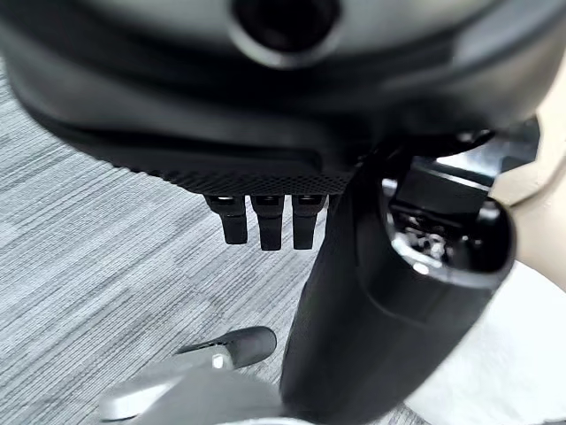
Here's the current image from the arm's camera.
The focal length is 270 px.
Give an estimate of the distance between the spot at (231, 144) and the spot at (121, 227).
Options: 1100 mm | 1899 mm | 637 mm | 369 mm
637 mm
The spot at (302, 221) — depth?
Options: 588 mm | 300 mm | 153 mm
153 mm
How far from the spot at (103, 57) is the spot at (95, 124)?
16 mm
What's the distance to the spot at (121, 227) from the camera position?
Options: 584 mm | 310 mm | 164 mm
584 mm
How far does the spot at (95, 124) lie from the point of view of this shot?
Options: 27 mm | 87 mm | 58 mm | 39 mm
58 mm
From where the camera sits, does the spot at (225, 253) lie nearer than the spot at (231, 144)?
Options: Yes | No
No
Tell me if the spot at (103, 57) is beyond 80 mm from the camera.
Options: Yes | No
No
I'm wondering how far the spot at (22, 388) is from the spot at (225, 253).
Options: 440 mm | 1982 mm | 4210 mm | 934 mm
440 mm
